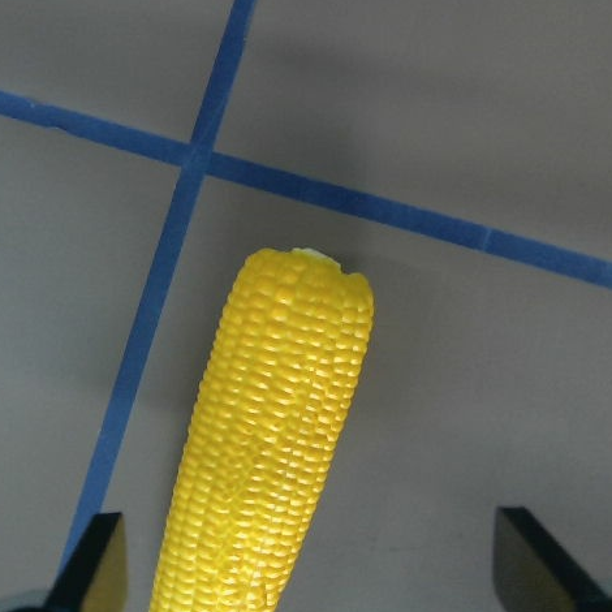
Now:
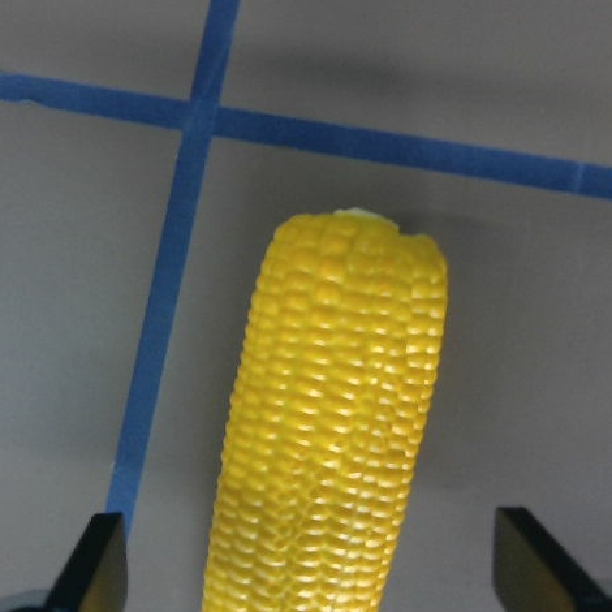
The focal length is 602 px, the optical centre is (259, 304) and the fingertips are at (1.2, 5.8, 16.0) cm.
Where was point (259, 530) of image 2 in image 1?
[212, 485]
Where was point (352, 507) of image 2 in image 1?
[282, 473]
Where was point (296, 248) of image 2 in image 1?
[259, 275]
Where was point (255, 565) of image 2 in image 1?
[206, 512]
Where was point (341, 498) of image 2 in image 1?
[275, 465]
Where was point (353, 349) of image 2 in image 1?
[294, 356]
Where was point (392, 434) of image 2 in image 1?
[318, 422]
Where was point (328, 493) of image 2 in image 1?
[266, 461]
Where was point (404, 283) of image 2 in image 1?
[336, 310]
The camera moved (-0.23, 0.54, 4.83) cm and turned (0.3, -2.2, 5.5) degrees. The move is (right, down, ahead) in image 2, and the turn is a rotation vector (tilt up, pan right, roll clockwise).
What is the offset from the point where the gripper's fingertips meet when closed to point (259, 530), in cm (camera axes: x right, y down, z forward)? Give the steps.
Same point in image 1: (212, 485)
Lens distortion: small
Corrected for the turn = (212, 485) rotated by (-0.3, 2.2, -5.5) degrees = (253, 491)
Parallax in y = 491 - 530 = -39 px
Pixels from centre = 491 - 304 = 187 px
Depth = (focal length · move down - pixels from centre · move ahead) / parallax = (602 · 0.54 - 187 · 4.83) / (-39) = (325.08 - 903.21) / (-39) = -578.13 / (-39) = 14.8 cm
Right of the camera = (x - centre x) · depth / focal length = (259 - 259) · 14.8 / 602 = 0.0 cm
Down from the camera = (y - centre y) · depth / focal length = (530 - 304) · 14.8 / 602 = 5.6 cm
From the fingertips = (right, down, depth) - fingertips = (0.0, 5.6, 14.8) - (1.2, 5.8, 16.0) = (-1.2, -0.2, -1.2) cm
Would closing now pinch that exact spot? yes
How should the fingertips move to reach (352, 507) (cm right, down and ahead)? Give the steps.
Same point in image 1: (282, 473)
Lens distortion: small
Corrected for the turn = (282, 473) rotated by (-0.3, 2.2, -5.5) degrees = (322, 473)
Parallax in y = 473 - 507 = -34 px
Pixels from centre = 473 - 304 = 169 px
Depth = (focal length · move down - pixels from centre · move ahead) / parallax = (602 · 0.54 - 169 · 4.83) / (-34) = (325.08 - 816.27) / (-34) = -491.19 / (-34) = 14.4 cm
Right of the camera = (x - centre x) · depth / focal length = (352 - 259) · 14.4 / 602 = 2.2 cm
Down from the camera = (y - centre y) · depth / focal length = (507 - 304) · 14.4 / 602 = 4.9 cm
From the fingertips = (right, down, depth) - fingertips = (2.2, 4.9, 14.4) - (1.2, 5.8, 16.0) = (1.0, -0.9, -1.6) cm
Would closing now pinch that exact spot? maybe
